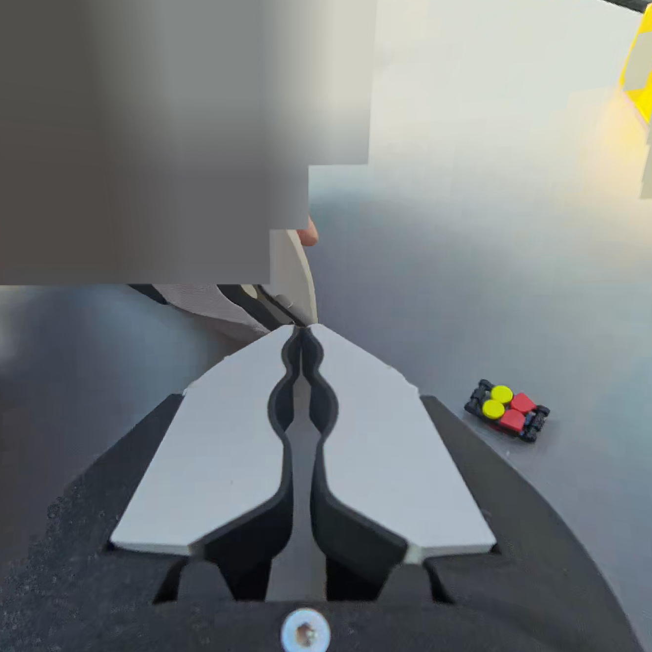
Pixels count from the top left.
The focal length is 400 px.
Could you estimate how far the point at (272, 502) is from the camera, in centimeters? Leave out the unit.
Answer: 6.7
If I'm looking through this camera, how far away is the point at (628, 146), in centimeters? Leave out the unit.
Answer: 27.0
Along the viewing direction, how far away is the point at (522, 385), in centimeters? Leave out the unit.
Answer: 18.0
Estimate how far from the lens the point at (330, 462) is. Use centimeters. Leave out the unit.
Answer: 7.6
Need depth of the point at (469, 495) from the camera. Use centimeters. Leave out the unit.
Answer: 7.1
